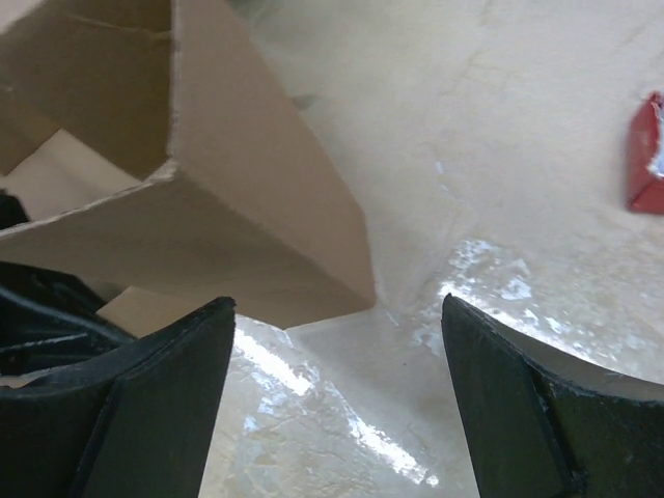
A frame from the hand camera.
Hit the box near (226, 201) from its left side, as seen in the image: would it move toward the picture's middle? Yes.
Which side should I shove the box near (226, 201) from, right or left, so it slides out of the frame across the closer side edge? Right.
